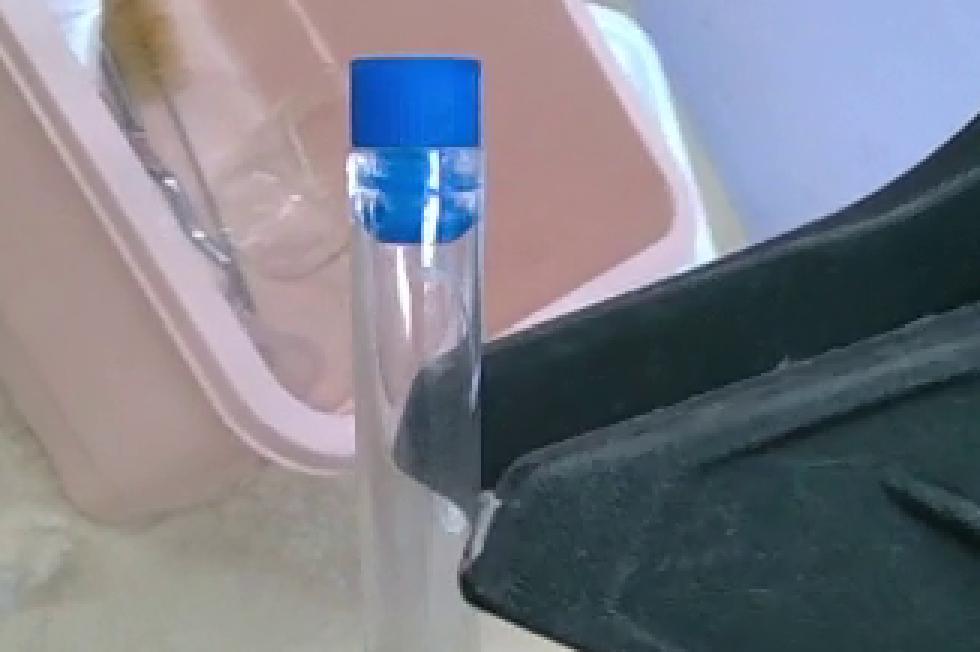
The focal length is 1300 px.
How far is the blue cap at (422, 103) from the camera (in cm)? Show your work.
True size: about 1.2 cm
Endpoints: (350, 103), (479, 103)
Apparent size = 479 - 350 = 129 px
Distance = focal length * true size / apparent size = 1300 * 1.2 / 129 = 12.1 cm
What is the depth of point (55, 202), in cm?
32.5
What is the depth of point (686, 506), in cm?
10.6
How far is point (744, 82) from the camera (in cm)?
73.9
